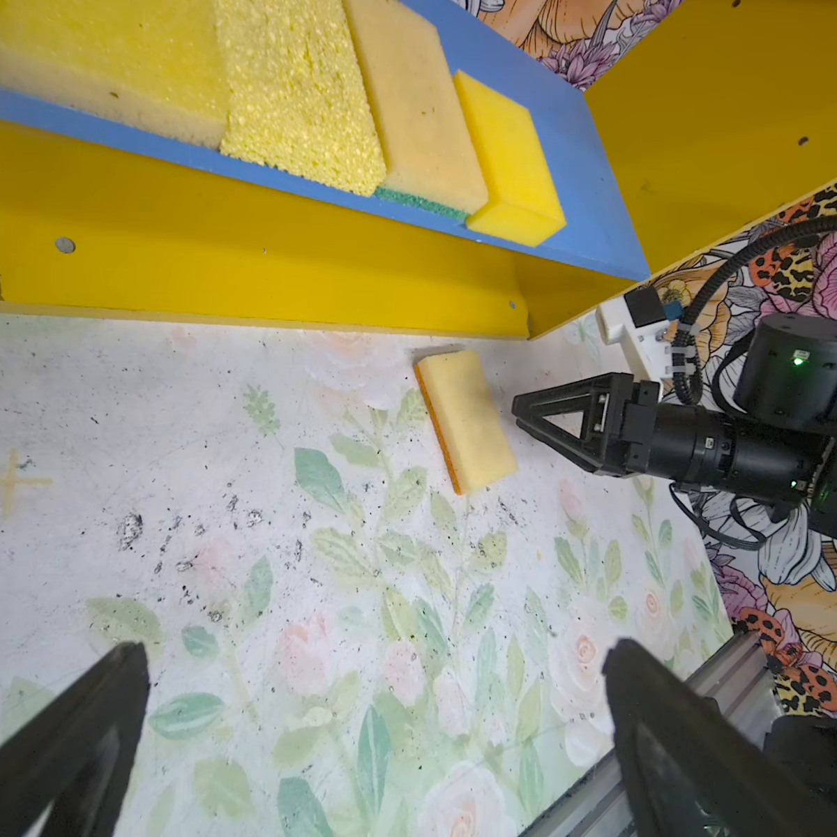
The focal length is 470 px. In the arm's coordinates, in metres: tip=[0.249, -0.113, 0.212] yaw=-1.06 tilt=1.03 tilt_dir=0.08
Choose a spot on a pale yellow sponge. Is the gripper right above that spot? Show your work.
Pale yellow sponge: pixel (128, 62)
Going straight down, the gripper lands at: (154, 650)
Offset right in the picture ≈ -0.071 m
Offset up in the picture ≈ 0.165 m
Picture right, in the arm's axes = (cos(yaw), sin(yaw)) = (cos(-1.06), sin(-1.06)) = (0.489, -0.872)
Picture up, in the arm's axes = (-sin(yaw), cos(yaw)) = (0.872, 0.489)
Move = offset right * picture right + offset up * picture up = -0.071 * (0.489, -0.872) + 0.165 * (0.872, 0.489) = (0.109, 0.143) m
New position = tip + move = (0.249, -0.113) + (0.109, 0.143) = (0.358, 0.030) m
Distance to move = sqrt(0.109^2 + 0.143^2) = 0.180 m
Lined up (within 0.02 m)? 0.180 >= 0.02, so no
